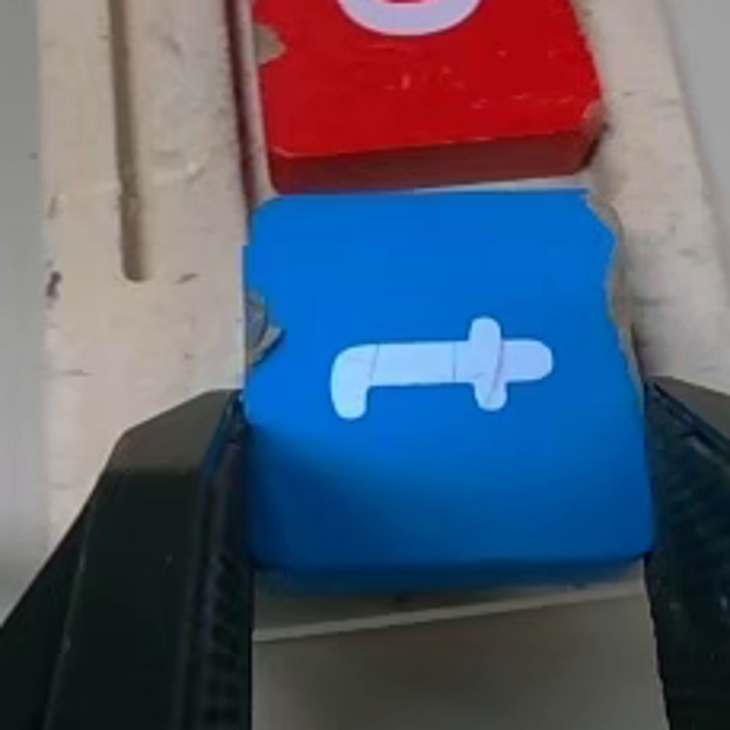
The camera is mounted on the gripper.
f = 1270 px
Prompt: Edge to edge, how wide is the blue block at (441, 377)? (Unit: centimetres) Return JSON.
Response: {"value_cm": 2.9}

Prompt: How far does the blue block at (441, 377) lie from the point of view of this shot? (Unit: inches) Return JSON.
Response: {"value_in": 3.7}

